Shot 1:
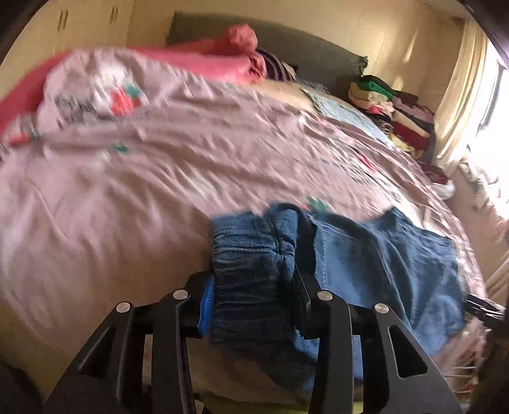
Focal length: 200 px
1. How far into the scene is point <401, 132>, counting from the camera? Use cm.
133.0cm
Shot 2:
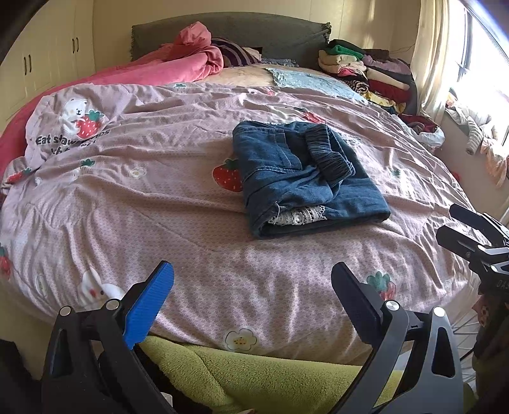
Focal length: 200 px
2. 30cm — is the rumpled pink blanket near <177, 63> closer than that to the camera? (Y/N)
N
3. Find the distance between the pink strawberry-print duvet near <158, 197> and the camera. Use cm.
20.7cm
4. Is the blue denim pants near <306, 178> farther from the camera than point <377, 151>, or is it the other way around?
Point <377, 151>
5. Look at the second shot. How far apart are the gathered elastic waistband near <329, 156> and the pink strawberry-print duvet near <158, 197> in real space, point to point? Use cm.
20.1cm
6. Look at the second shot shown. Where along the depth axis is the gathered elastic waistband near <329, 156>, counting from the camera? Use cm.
20.5cm
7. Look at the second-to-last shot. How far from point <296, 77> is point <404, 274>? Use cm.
200.4cm
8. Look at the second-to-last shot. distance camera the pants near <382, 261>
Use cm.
16.6cm
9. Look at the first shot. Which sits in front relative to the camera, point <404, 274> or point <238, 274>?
Point <238, 274>
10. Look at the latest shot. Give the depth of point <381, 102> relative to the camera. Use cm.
128.7cm
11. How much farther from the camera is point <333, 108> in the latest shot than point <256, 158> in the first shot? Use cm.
18.6cm
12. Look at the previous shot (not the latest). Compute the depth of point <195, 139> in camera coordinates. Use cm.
27.0cm
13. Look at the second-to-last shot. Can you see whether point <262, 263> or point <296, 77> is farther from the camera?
Point <296, 77>
